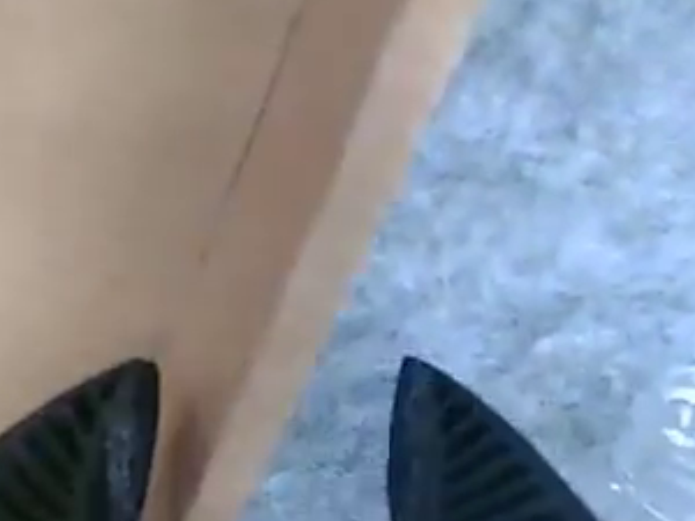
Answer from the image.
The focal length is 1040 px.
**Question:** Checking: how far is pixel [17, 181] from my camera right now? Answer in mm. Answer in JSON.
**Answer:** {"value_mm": 131}

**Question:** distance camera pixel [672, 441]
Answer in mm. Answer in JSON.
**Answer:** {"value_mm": 159}

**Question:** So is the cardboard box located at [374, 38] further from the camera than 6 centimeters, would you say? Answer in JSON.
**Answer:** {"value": true}

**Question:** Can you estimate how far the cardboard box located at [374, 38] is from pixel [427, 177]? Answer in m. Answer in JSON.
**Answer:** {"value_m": 0.047}

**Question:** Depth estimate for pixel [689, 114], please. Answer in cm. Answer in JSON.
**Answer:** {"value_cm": 13.2}

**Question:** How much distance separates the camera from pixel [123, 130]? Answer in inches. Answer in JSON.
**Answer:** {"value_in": 5.0}

